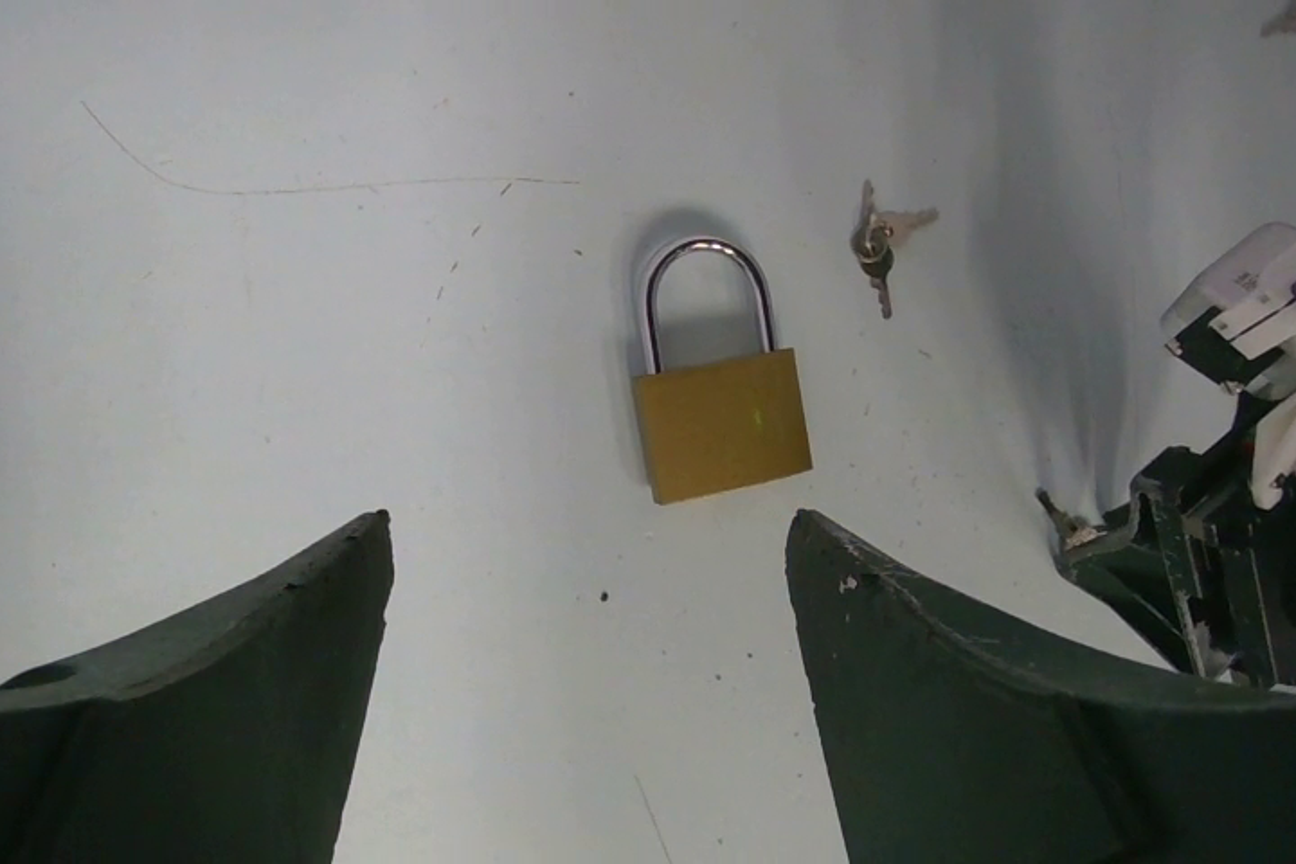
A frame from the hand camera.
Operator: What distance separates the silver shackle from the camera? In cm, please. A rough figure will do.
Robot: Around 31 cm
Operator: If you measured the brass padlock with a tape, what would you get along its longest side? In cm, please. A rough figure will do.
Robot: Around 10 cm
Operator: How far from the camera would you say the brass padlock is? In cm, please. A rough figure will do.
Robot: Around 30 cm
